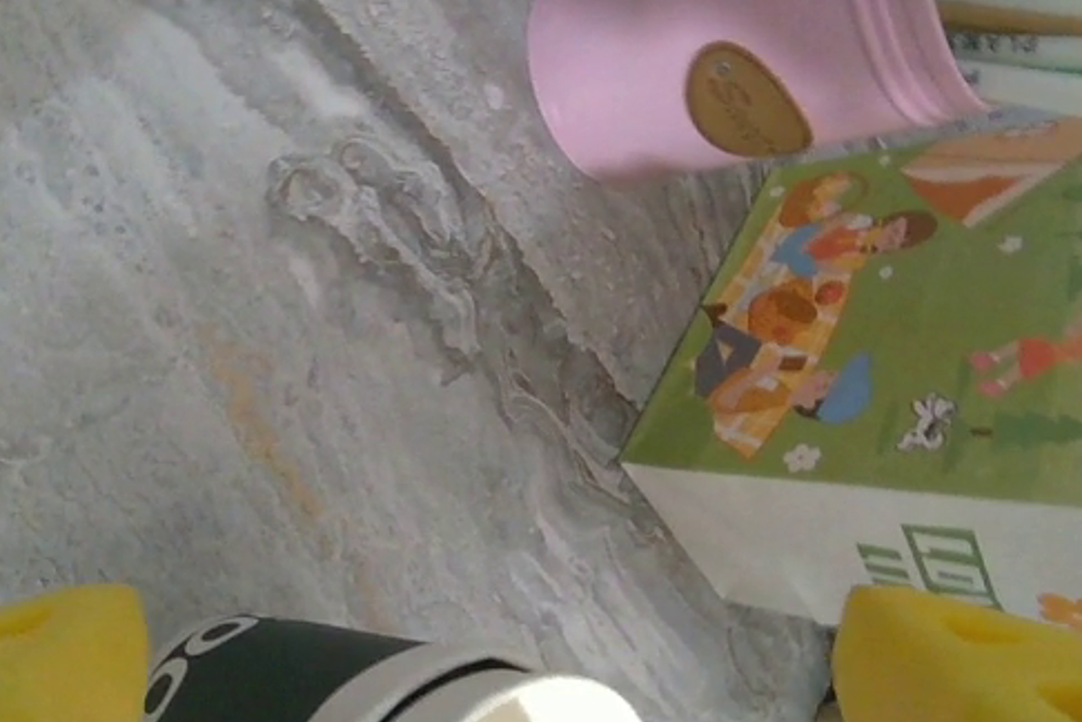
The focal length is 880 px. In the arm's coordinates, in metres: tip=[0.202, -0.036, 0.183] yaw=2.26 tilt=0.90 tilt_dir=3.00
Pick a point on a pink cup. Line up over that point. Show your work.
Pink cup: at (758, 25)
Where the gripper would land: (23, 500)
Offset right in the image ~ 0.190 m
Offset up in the image ~ 0.148 m
Image right, in the arm's axes = (cos(yaw), sin(yaw)) = (cos(2.26), sin(2.26)) = (-0.636, 0.772)
Image up, in the arm's axes = (-sin(yaw), cos(yaw)) = (-0.772, -0.636)
Move = offset right * image right + offset up * image up = 0.190 * (-0.636, 0.772) + 0.148 * (-0.772, -0.636) = (-0.235, 0.053) m
New position = tip + move = (0.202, -0.036) + (-0.235, 0.053) = (-0.033, 0.017) m
Length of the move = sqrt((-0.235)**2 + 0.053**2) = 0.241 m
Lined up already (within 0.02 m)? 0.241 >= 0.02, so no
